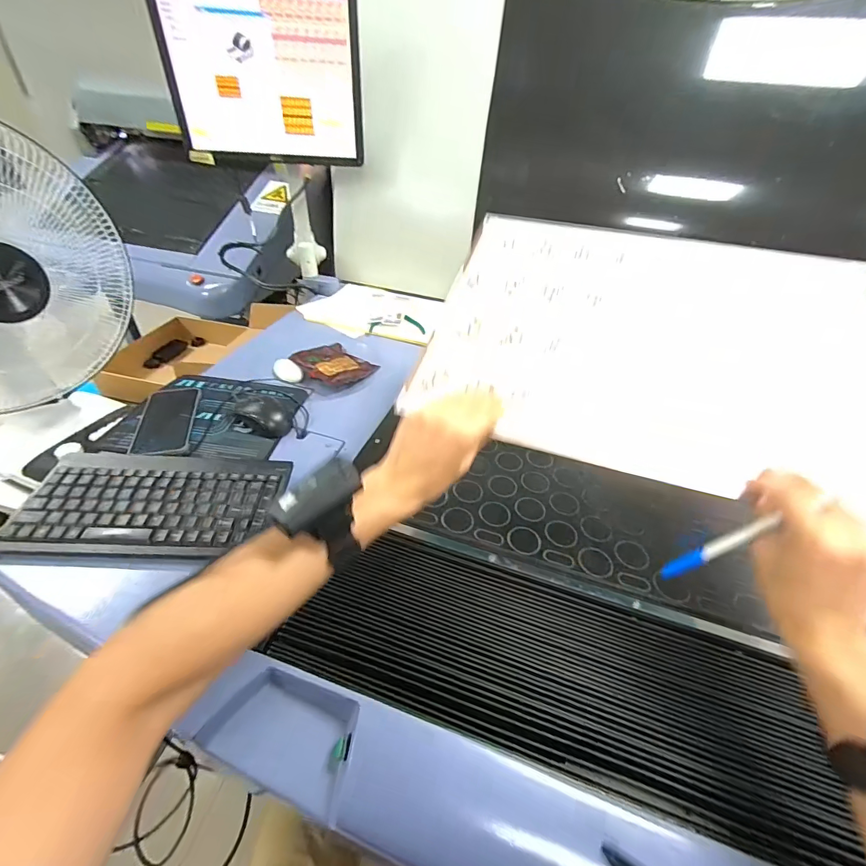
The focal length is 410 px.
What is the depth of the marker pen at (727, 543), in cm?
38.0
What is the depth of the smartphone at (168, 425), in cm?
62.9
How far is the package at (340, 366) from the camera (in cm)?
83.0
